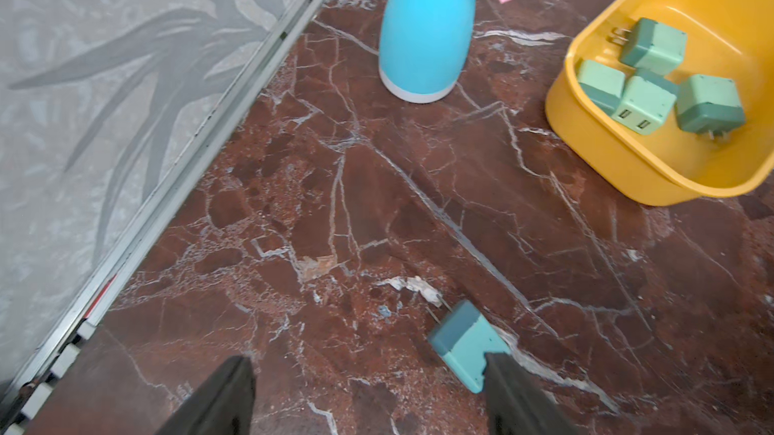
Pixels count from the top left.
To reach the teal plug at [707, 107], the hand has to go right.
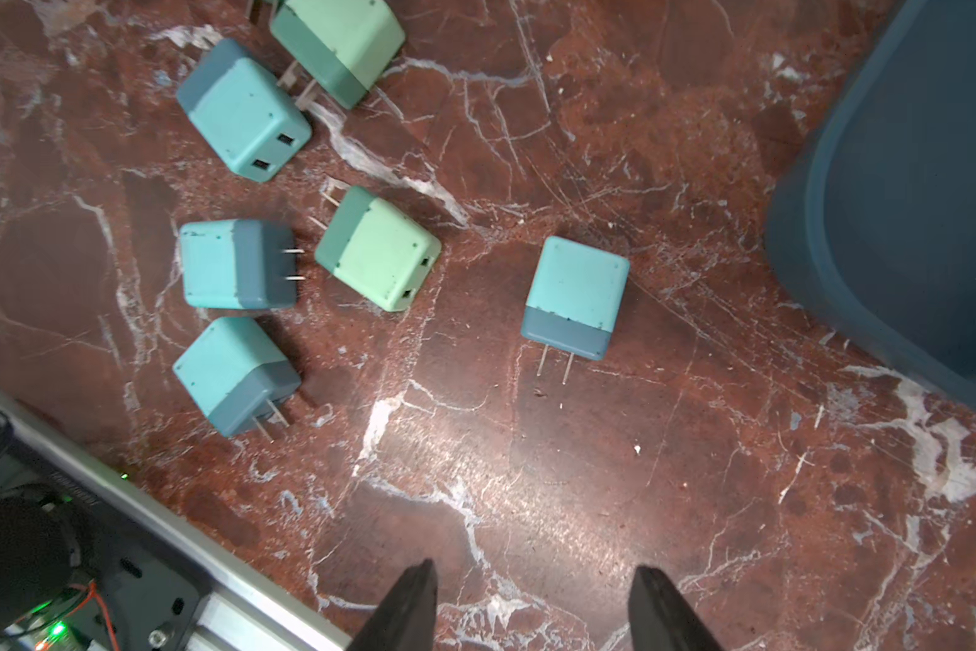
To reach the dark blue bin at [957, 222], the hand has to go right.
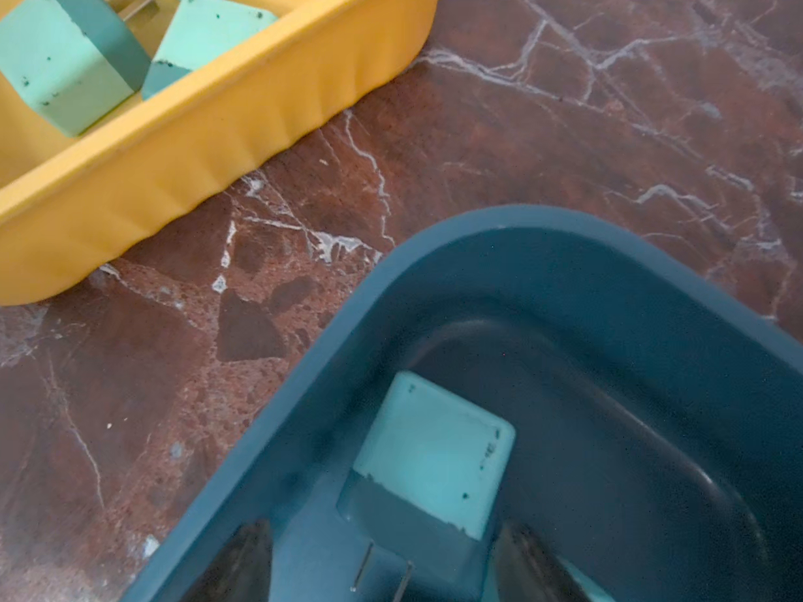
To reach the blue bin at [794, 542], the hand has to go right.
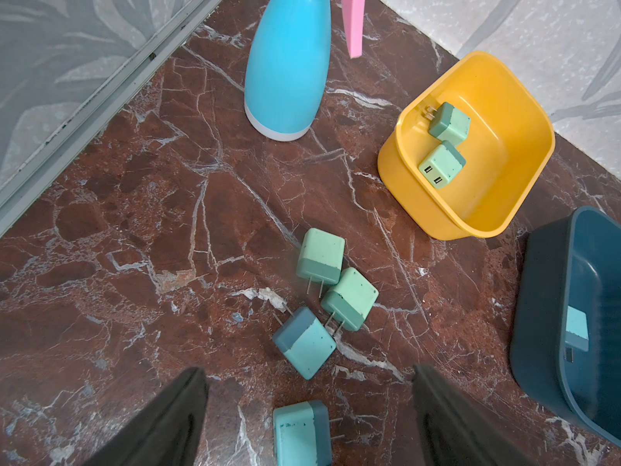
To reach the sage green plug at [321, 253], the hand has to go right.
